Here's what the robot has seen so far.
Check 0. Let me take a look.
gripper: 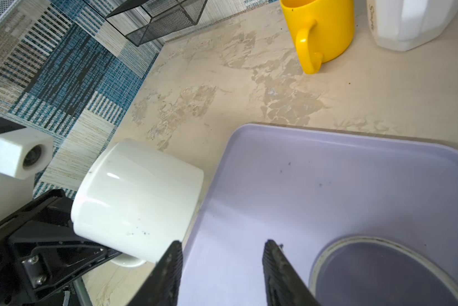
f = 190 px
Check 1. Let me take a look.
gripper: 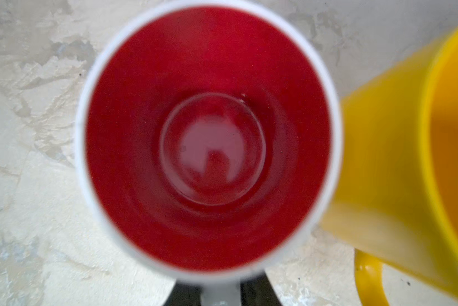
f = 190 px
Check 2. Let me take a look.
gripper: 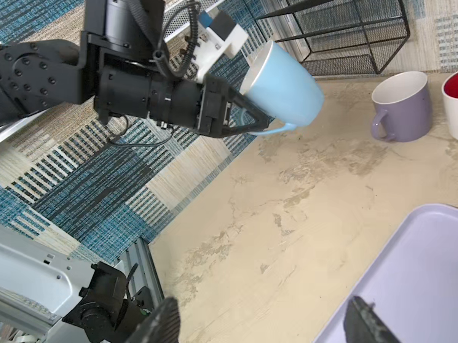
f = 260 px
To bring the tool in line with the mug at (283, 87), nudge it right.
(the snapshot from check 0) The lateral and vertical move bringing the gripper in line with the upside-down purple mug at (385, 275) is 0.144 m right and 0.080 m down.
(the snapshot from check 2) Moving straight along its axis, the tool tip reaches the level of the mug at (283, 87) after 0.286 m.
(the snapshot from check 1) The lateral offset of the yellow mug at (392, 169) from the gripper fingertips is 0.046 m right.
